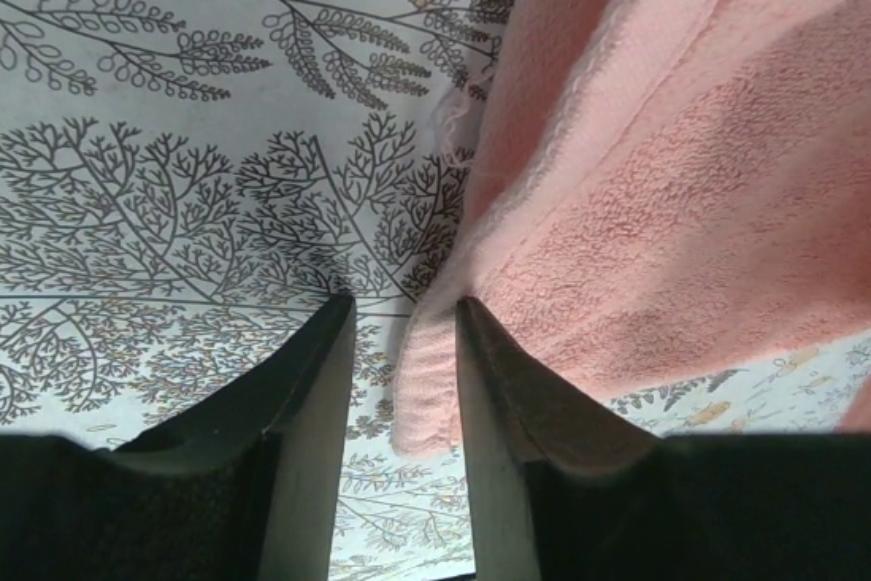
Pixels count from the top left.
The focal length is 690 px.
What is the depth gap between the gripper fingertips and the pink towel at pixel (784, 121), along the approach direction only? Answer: 2.4 centimetres.
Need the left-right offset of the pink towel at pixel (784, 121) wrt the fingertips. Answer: It's 7.8 centimetres to the right.
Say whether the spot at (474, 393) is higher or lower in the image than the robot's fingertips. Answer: In the image, the spot at (474, 393) appears lower than the robot's fingertips.
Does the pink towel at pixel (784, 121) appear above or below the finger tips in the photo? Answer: The pink towel at pixel (784, 121) appears above the finger tips in the photo.
